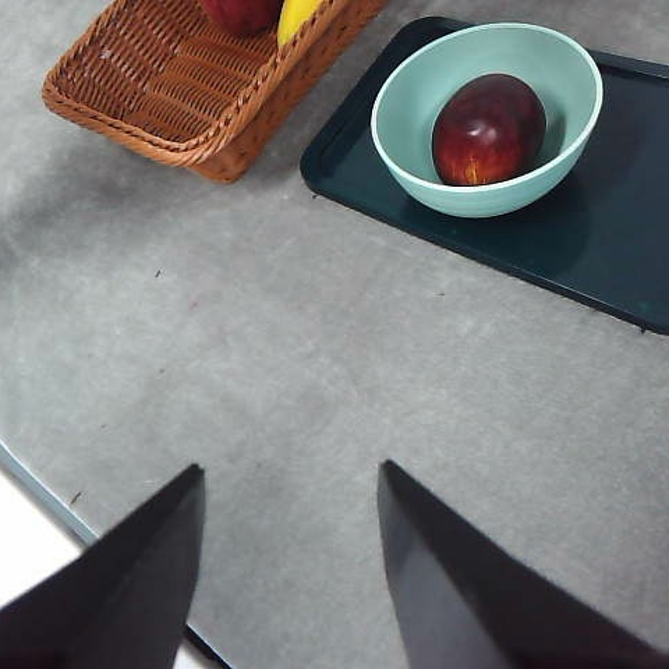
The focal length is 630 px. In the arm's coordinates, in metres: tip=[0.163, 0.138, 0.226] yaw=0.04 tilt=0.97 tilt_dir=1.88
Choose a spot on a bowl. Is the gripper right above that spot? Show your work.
Bowl: pixel (445, 71)
Going straight down, the gripper lands at: (445, 620)
Error right in the picture ≈ 0.043 m
Error up in the picture ≈ 0.299 m
Picture right, in the arm's axes = (cos(yaw), sin(yaw)) = (cos(0.04), sin(0.04)) = (0.999, 0.040)
Picture up, in the arm's axes = (-sin(yaw), cos(yaw)) = (-0.040, 0.999)
Move = error right * picture right + error up * picture up = 0.043 * (0.999, 0.040) + 0.299 * (-0.040, 0.999) = (0.031, 0.300) m
Goal = tip + move = (0.163, 0.138) + (0.031, 0.300) = (0.194, 0.438) m
Length of the move = sqrt(0.031^2 + 0.300^2) = 0.302 m
Lined up (within 0.02 m)? 0.302 >= 0.02, so no
